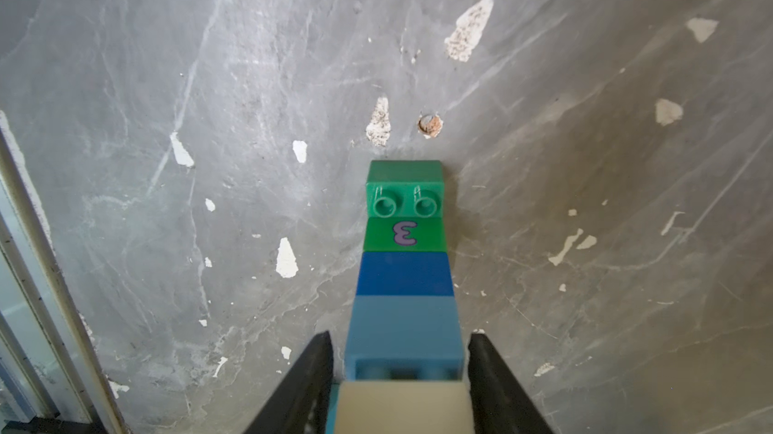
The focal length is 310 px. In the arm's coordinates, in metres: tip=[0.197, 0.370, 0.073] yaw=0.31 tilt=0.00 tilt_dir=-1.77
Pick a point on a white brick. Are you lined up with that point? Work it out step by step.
White brick: pixel (401, 413)
Where the gripper would land: (396, 219)
Gap right in the image: about 0.002 m
Gap up in the image: about 0.015 m (as if seen from straight overhead; perspective puts the point's pixel below the landing spot)
Image right, in the arm's axes = (cos(yaw), sin(yaw)) = (cos(0.31), sin(0.31)) = (0.952, 0.305)
Image up, in the arm's axes = (-sin(yaw), cos(yaw)) = (-0.305, 0.952)
Move = gap right * image right + gap up * image up = 0.002 * (0.952, 0.305) + 0.015 * (-0.305, 0.952) = (-0.003, 0.015) m
New position = tip + move = (0.197, 0.370) + (-0.003, 0.015) = (0.194, 0.385) m
Distance to move = sqrt((-0.003)^2 + 0.015^2) = 0.015 m
Lined up (within 0.02 m)? 0.015 < 0.02, so yes
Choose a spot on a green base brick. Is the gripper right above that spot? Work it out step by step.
Green base brick: pixel (405, 188)
Where the gripper would land: (396, 219)
Gap right in the image: about 0.004 m
Gap up in the image: about 0.029 m
Image right, in the arm's axes = (cos(yaw), sin(yaw)) = (cos(0.31), sin(0.31)) = (0.952, 0.305)
Image up, in the arm's axes = (-sin(yaw), cos(yaw)) = (-0.305, 0.952)
Move = gap right * image right + gap up * image up = 0.004 * (0.952, 0.305) + 0.029 * (-0.305, 0.952) = (-0.005, 0.029) m
New position = tip + move = (0.197, 0.370) + (-0.005, 0.029) = (0.192, 0.399) m
Distance to move = sqrt((-0.005)^2 + 0.029^2) = 0.029 m
Lined up (within 0.02 m)? 0.029 >= 0.02, so no
